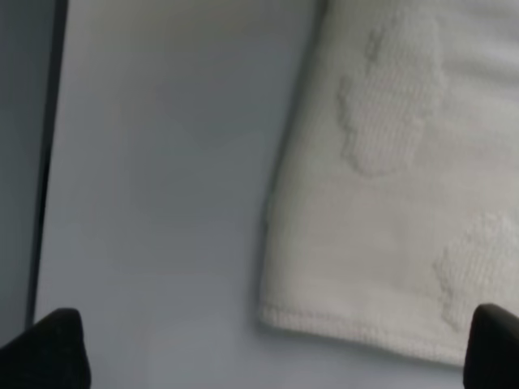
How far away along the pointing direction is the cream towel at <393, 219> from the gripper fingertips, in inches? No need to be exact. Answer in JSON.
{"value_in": 2}
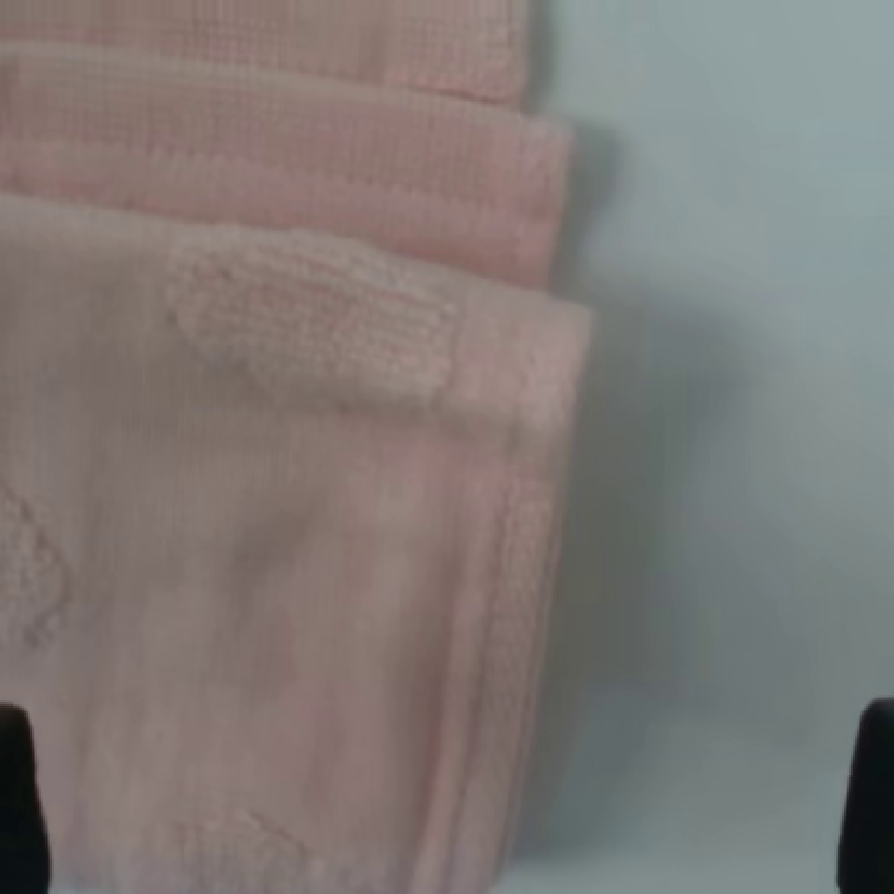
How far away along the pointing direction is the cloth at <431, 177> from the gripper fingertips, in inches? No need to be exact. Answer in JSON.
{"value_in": 3}
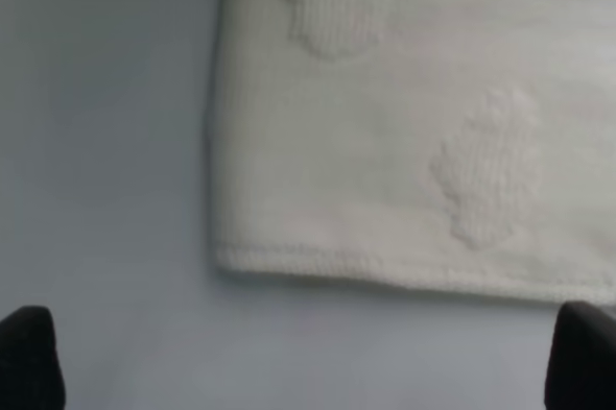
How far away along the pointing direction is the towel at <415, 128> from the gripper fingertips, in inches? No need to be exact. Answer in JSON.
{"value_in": 2}
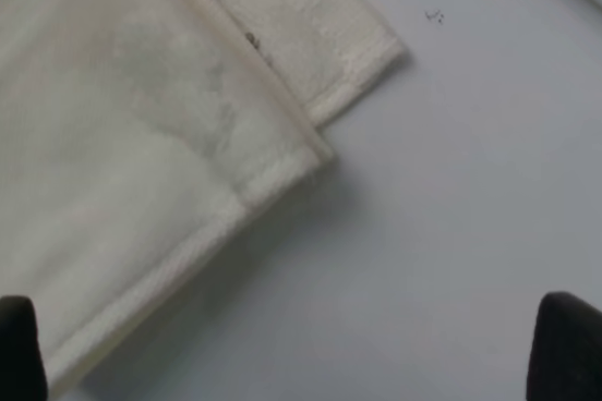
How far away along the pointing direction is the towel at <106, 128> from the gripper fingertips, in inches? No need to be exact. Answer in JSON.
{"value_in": 3}
